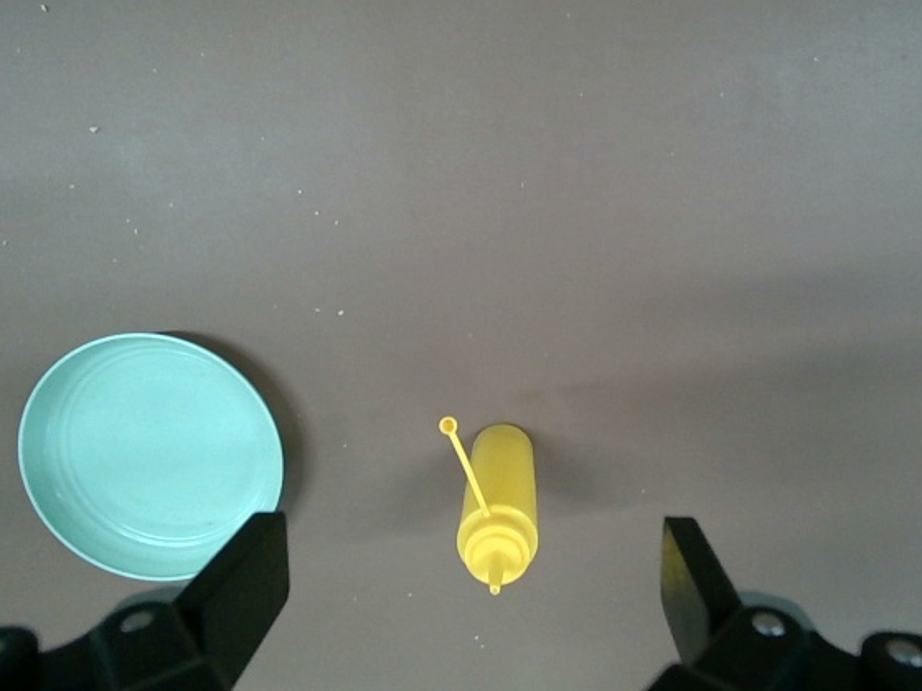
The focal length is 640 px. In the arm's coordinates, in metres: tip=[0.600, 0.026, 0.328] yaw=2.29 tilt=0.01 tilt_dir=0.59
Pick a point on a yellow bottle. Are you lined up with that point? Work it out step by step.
Yellow bottle: pixel (498, 513)
Going straight down, the gripper lands at: (505, 322)
Gap right in the image: about -0.003 m
Gap up in the image: about -0.090 m
Image right, in the arm's axes = (cos(yaw), sin(yaw)) = (cos(2.29), sin(2.29)) = (-0.659, 0.752)
Image up, in the arm's axes = (-sin(yaw), cos(yaw)) = (-0.752, -0.659)
Move = gap right * image right + gap up * image up = -0.003 * (-0.659, 0.752) + (-0.090) * (-0.752, -0.659) = (0.070, 0.057) m
Target = tip + move = (0.600, 0.026) + (0.070, 0.057) = (0.670, 0.083) m
Length of the move = sqrt(0.070^2 + 0.057^2) = 0.090 m
Lined up (within 0.02 m)? 0.090 >= 0.02, so no
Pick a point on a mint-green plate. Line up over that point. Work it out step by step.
Mint-green plate: pixel (150, 447)
Going straight down, the gripper lands at: (505, 322)
Gap right in the image: about -0.282 m
Gap up in the image: about -0.095 m
Image right, in the arm's axes = (cos(yaw), sin(yaw)) = (cos(2.29), sin(2.29)) = (-0.659, 0.752)
Image up, in the arm's axes = (-sin(yaw), cos(yaw)) = (-0.752, -0.659)
Move = gap right * image right + gap up * image up = -0.282 * (-0.659, 0.752) + (-0.095) * (-0.752, -0.659) = (0.257, -0.149) m
Target = tip + move = (0.600, 0.026) + (0.257, -0.149) = (0.857, -0.123) m
Length of the move = sqrt(0.257^2 + (-0.149)^2) = 0.297 m
Lined up already (within 0.02 m)? 0.297 >= 0.02, so no
